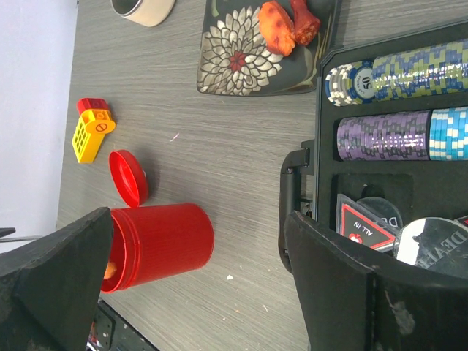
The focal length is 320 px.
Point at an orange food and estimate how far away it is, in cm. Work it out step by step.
Location: (275, 21)
Edges: (262, 34), (292, 22)
Size in the image = sqrt((292 - 262)^2 + (34 - 22)^2) = 32 px
Physical size ≈ 3.7 cm
Distance from the camera = focal length * physical size / size in the image = 320 * 3.7 / 32 = 37.0 cm
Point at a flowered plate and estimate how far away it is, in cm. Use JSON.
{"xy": [240, 71], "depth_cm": 43.0}
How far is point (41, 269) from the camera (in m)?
0.09
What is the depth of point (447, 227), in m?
0.24
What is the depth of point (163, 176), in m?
0.55
